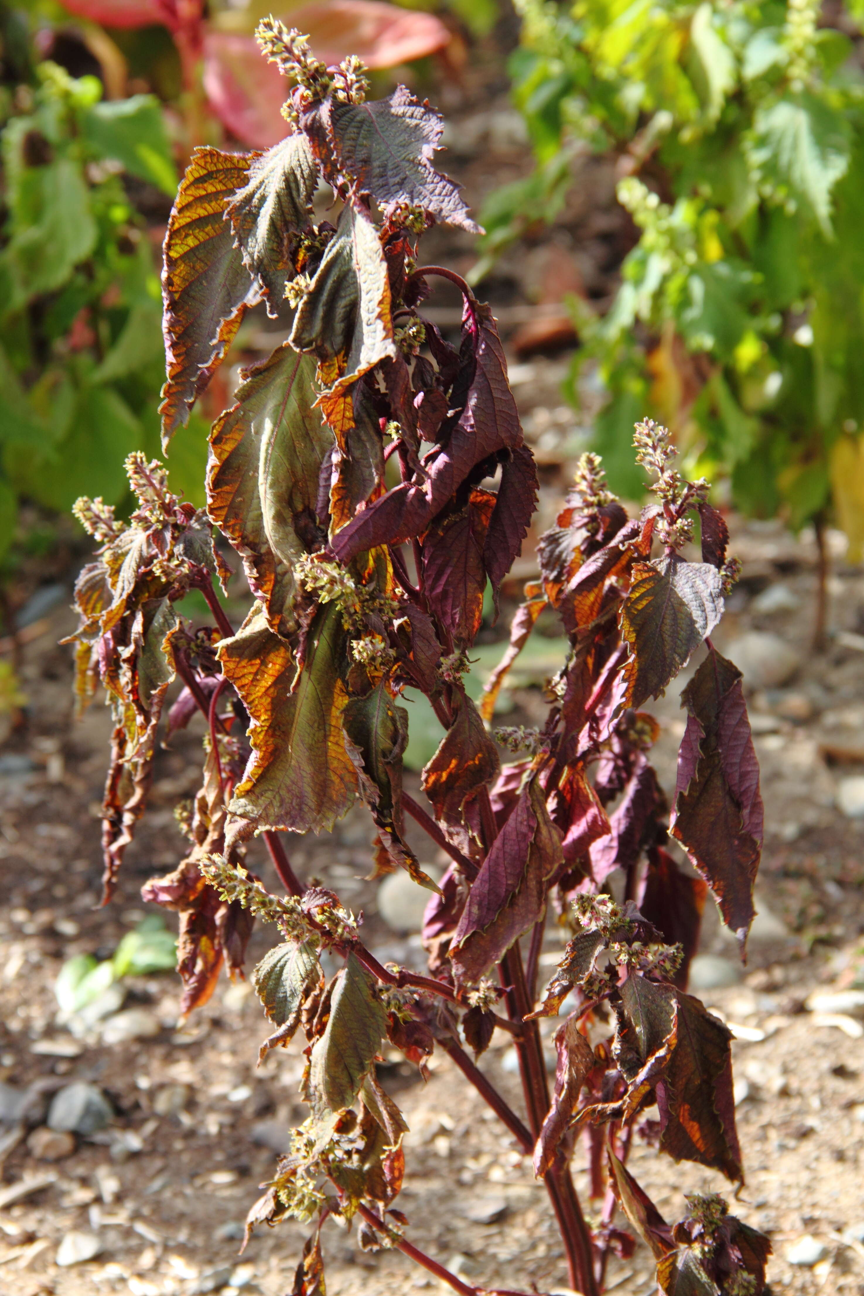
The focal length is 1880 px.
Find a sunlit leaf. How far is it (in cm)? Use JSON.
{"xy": [719, 791], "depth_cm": 56.6}
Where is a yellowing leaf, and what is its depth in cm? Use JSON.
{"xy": [201, 280], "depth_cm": 54.8}
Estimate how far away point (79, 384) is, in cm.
116.0
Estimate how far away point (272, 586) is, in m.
0.540
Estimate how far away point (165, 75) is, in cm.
181.3
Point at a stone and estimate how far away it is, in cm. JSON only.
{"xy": [763, 659], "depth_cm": 121.2}
